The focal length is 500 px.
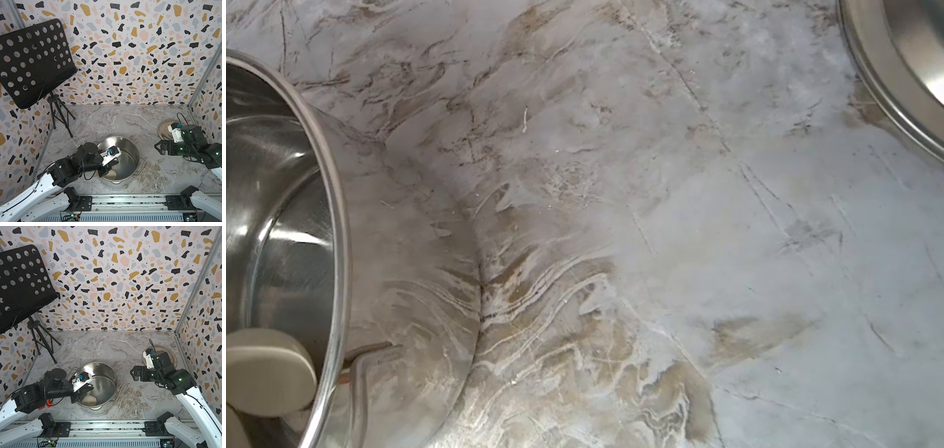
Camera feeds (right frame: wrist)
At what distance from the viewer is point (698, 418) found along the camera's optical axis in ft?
1.066

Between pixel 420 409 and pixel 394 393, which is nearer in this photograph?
pixel 394 393

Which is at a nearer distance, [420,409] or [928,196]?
[420,409]

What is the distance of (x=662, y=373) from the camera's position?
1.090 feet

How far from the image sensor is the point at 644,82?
359 millimetres

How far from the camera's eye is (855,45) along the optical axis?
0.332m

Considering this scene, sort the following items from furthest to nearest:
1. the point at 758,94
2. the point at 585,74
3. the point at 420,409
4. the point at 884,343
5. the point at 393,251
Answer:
the point at 585,74 → the point at 758,94 → the point at 884,343 → the point at 420,409 → the point at 393,251

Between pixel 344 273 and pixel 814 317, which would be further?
pixel 814 317

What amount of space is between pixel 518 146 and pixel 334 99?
0.633ft

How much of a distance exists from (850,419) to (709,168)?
0.496 ft

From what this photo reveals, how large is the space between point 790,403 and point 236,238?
0.429m

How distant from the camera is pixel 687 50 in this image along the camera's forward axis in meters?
0.356

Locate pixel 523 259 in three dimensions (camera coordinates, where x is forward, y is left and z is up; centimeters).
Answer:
(36.1, 4.8, -2.4)

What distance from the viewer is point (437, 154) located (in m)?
0.388

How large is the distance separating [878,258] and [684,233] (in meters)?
0.102

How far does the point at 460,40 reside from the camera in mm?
397

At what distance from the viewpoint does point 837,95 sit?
0.333 m

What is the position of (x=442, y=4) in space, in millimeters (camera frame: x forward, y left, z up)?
(407, 124, 176)

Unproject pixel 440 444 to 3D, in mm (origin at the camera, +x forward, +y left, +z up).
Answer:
(356, 109, -153)

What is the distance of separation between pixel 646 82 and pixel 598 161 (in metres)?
0.060

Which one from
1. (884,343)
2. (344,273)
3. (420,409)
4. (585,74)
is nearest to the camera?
(344,273)

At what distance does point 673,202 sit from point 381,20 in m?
0.298

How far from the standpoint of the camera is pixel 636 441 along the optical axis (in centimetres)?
33.0
